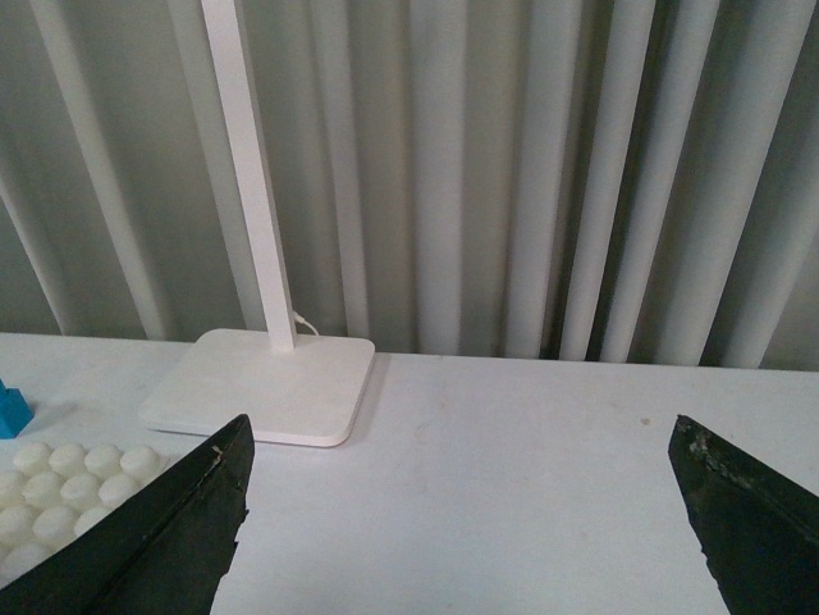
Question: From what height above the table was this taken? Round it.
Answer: Around 0.33 meters.

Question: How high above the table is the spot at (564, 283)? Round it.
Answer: Around 0.07 meters.

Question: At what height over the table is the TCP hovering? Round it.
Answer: Around 0.26 meters.

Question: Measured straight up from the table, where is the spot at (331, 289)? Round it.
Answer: Around 0.04 meters.

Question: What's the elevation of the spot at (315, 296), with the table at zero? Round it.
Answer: Around 0.03 meters.

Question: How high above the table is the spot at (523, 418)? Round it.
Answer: Around 0.00 meters.

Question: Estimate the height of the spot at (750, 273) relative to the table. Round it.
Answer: Around 0.10 meters.

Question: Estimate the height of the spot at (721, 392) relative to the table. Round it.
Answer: Around 0.00 meters.

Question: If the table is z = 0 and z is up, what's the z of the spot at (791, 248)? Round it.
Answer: Around 0.14 meters.

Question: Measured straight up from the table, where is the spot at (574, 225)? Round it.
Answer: Around 0.13 meters.

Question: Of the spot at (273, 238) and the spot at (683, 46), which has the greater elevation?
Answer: The spot at (683, 46).

